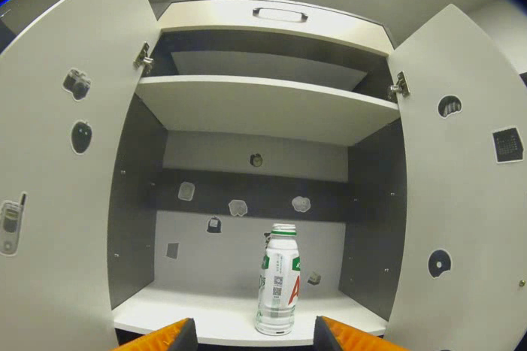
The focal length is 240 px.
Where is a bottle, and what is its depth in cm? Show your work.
Position in the image: (280, 261)
Opposite edges: (261, 277), (300, 282)
Apparent size = sqrt((300 - 261)^2 + (282 - 277)^2) = 39 px
True size ≈ 5.9 cm
Depth = focal length * true size / apparent size = 240 * 5.9 / 39 = 36.3 cm
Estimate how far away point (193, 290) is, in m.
0.53
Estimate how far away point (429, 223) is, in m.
0.28
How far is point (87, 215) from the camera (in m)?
0.25
